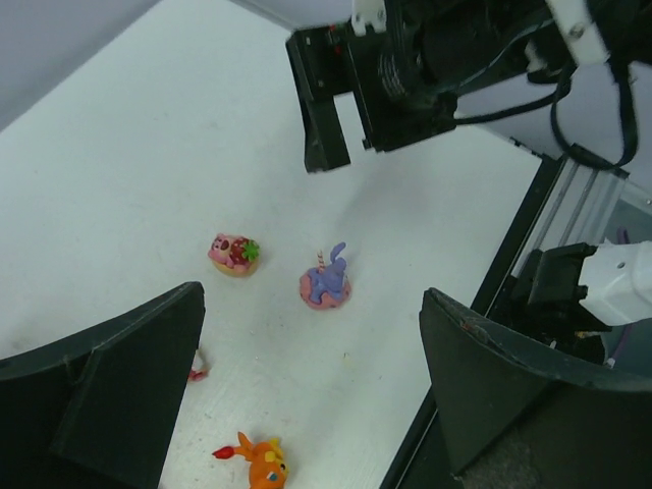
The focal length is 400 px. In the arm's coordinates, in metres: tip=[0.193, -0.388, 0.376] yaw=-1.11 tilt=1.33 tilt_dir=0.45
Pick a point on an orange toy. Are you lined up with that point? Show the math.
Orange toy: at (268, 471)
Where the gripper would land if lowered vertically: (301, 392)
Gap right in the image ~ -0.029 m
Gap up in the image ~ -0.079 m
Image right, in the arm's axes = (cos(yaw), sin(yaw)) = (cos(-1.11), sin(-1.11)) = (0.445, -0.896)
Image up, in the arm's axes = (-sin(yaw), cos(yaw)) = (0.896, 0.445)
Move = gap right * image right + gap up * image up = -0.029 * (0.445, -0.896) + (-0.079) * (0.896, 0.445) = (-0.084, -0.009) m
Target = tip + move = (0.193, -0.388) + (-0.084, -0.009) = (0.109, -0.397) m
Distance to move = sqrt((-0.084)**2 + (-0.009)**2) = 0.084 m
Lined up (within 0.02 m)? 0.084 >= 0.02, so no
